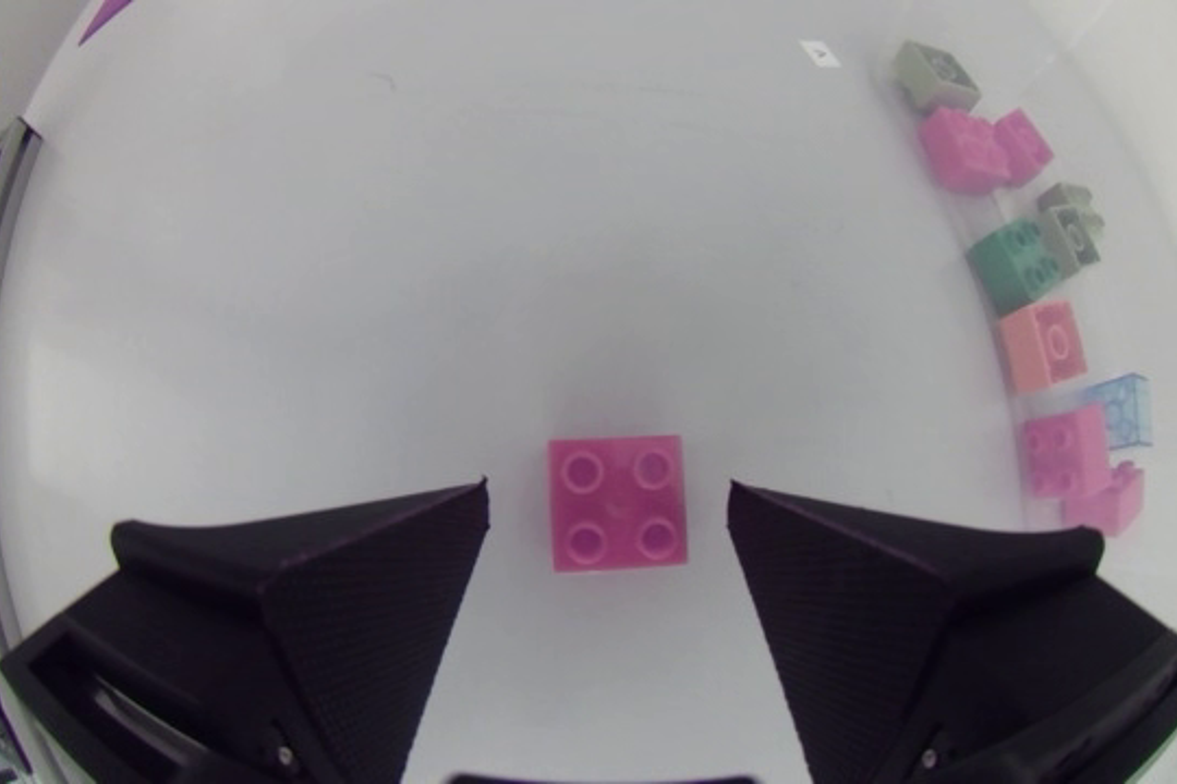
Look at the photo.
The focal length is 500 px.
**What does the pink brick near [617, 501] measure across in cm?**
3.0 cm

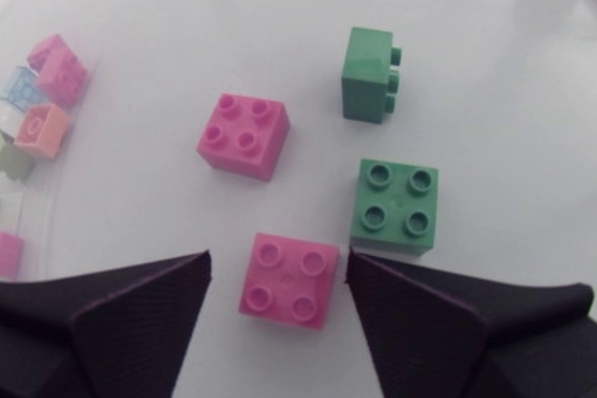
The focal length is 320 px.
**What does the red brick near [292, 280] measure across in cm?**
3.1 cm

